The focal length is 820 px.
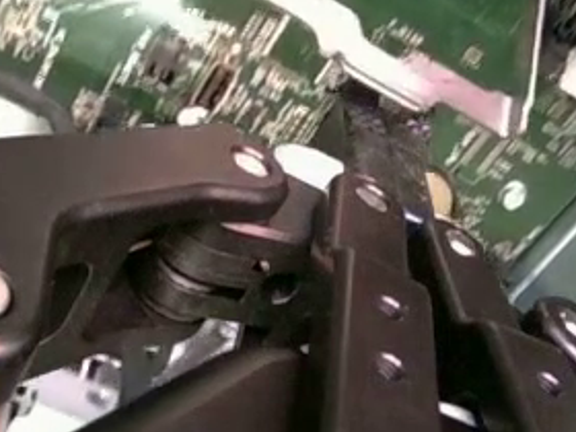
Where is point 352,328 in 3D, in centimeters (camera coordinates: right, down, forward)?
(0.7, 1.2, 8.6)

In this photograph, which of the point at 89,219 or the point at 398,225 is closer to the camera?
the point at 89,219

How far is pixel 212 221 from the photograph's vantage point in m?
0.111

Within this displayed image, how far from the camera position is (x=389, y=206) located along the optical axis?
12.8 centimetres

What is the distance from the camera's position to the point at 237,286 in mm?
114

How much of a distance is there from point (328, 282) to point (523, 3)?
127 mm

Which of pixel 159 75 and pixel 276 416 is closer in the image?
pixel 276 416

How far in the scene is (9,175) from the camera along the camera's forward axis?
8.7 cm

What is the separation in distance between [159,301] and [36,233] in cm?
3.1

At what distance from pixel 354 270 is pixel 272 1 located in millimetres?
113

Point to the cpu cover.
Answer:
[445,87]

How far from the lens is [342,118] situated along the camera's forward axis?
0.514 ft

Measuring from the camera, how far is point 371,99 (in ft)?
0.557

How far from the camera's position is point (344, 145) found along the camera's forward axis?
5.89 inches

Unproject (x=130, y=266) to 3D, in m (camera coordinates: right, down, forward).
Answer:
(-0.021, 0.007, 0.111)

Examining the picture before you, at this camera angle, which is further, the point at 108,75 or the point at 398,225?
the point at 108,75

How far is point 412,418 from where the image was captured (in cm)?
7.7

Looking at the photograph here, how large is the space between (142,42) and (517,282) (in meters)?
0.125
